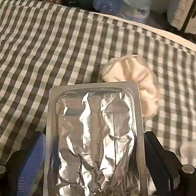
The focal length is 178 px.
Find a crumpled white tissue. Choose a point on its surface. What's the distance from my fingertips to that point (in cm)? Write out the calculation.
Where the fingertips would meet: at (92, 134), depth ≈ 13.1 cm
Crumpled white tissue: at (137, 70), depth ≈ 21.4 cm
Forward = object depth - fingertip depth = 21.4 - 13.1 = 8.3 cm
Right of the fingertips ≈ 5.6 cm
Down from the fingertips ≈ -5.7 cm
Distance = √(forward² + right² + down²) = √(8.3² + 5.6² + (-5.7)²) = 11.5 cm
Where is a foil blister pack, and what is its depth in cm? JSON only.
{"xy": [95, 147], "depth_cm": 10.4}
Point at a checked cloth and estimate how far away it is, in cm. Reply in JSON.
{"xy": [30, 52], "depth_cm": 26.4}
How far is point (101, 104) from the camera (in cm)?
11.9
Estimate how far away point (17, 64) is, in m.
0.250
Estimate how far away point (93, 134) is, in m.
0.108
